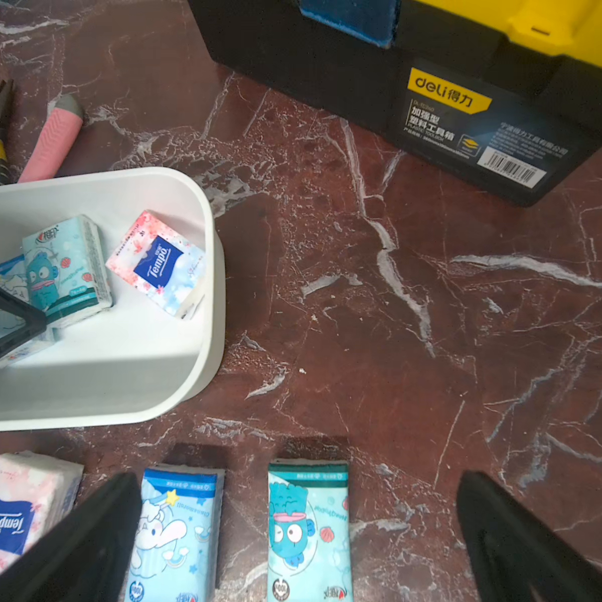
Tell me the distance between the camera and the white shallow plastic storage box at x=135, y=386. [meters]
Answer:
0.262 meters
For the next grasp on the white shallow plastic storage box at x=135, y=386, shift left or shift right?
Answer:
left
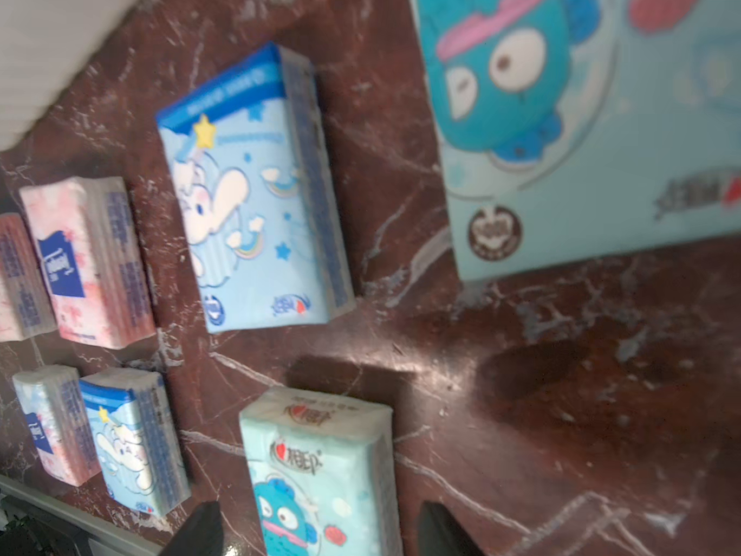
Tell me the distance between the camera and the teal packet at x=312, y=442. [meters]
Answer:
0.123 meters
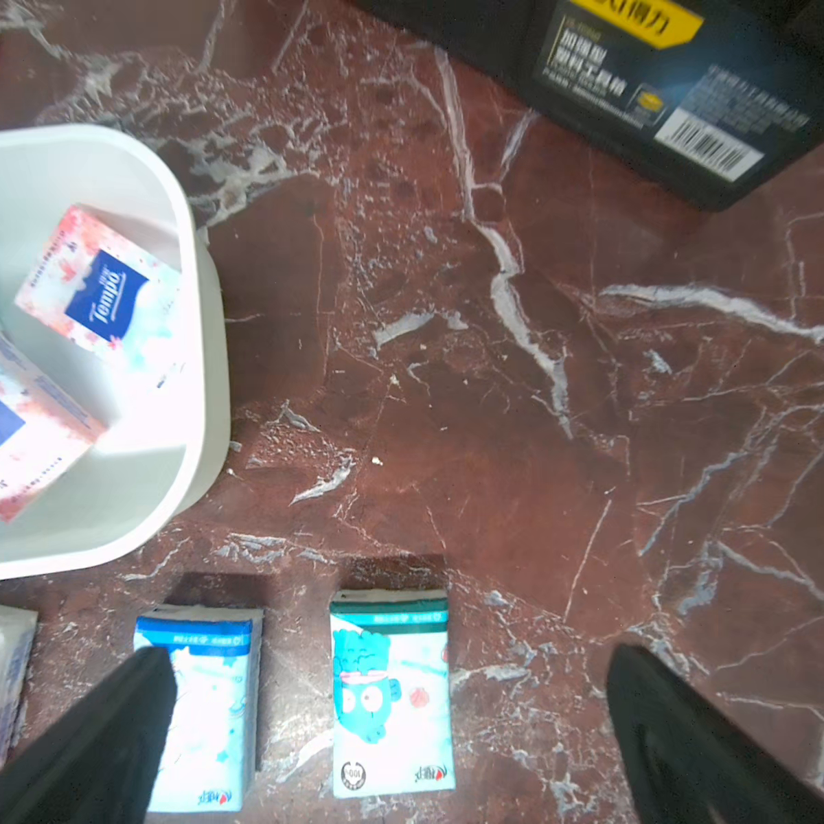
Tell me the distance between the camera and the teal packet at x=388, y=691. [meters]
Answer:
0.199 meters
